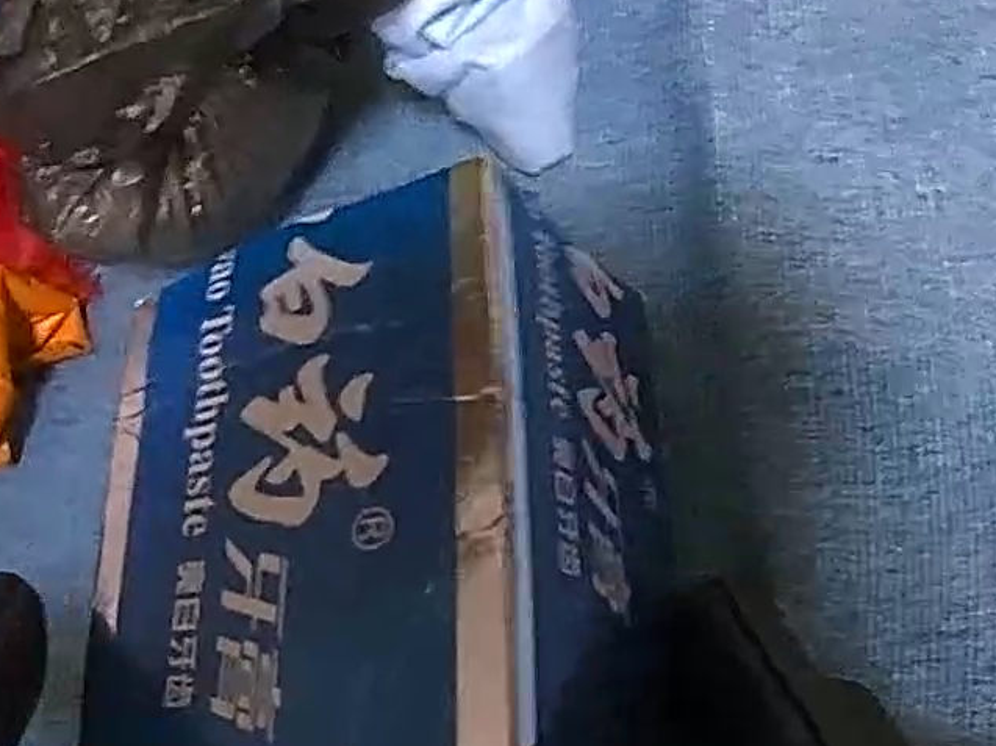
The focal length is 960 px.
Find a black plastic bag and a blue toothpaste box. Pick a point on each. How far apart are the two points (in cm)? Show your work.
Black plastic bag: pixel (179, 10), depth ≈ 14.5 cm
Blue toothpaste box: pixel (386, 526), depth ≈ 9.7 cm
Gap across the image ≈ 7.6 cm
Depth gap = 14.5 - 9.7 = 4.8 cm
Total distance = √(gap across the image² + depth gap²) = √(7.6² + 4.8²) = 9.0 cm
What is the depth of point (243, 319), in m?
0.123
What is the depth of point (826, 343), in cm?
12.7
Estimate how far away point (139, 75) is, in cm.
14.8
